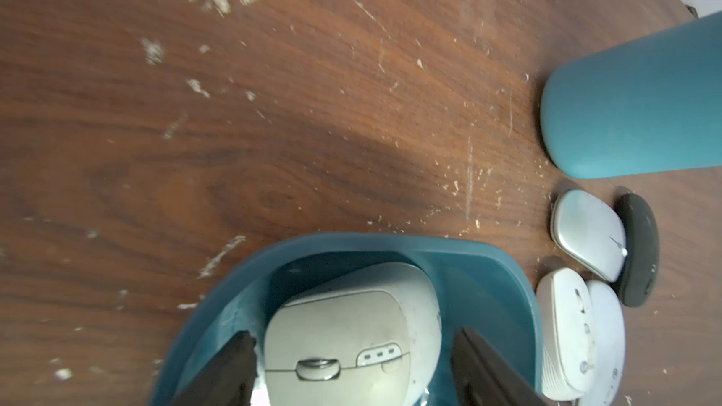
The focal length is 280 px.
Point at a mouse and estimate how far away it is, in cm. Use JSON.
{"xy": [352, 337], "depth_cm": 11.9}
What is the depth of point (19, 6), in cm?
10.8
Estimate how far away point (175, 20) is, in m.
0.131
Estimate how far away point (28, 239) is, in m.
0.108
